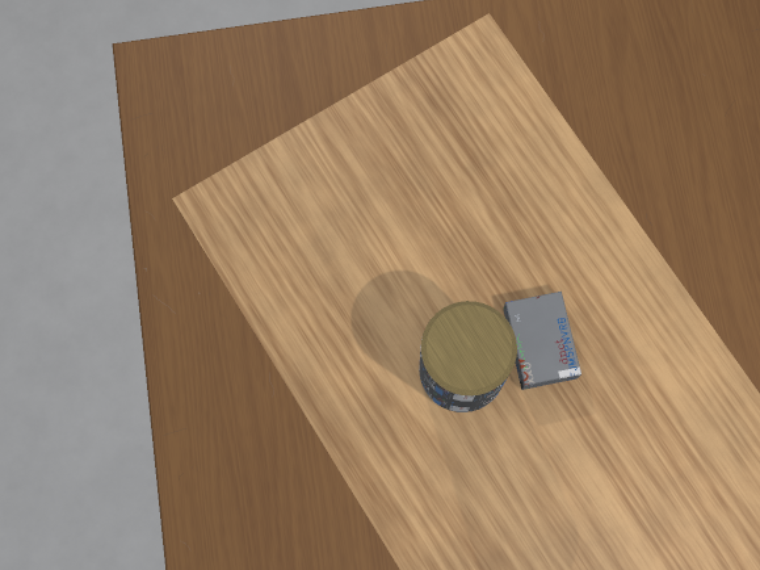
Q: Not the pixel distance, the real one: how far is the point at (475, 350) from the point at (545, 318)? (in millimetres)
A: 114mm.
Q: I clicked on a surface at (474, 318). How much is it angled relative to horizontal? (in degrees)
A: 0 deg.
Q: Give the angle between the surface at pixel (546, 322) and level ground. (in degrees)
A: 0 deg.
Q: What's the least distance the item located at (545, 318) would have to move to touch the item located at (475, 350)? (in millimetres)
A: 9mm.
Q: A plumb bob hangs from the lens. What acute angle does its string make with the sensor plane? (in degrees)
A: 76 deg.
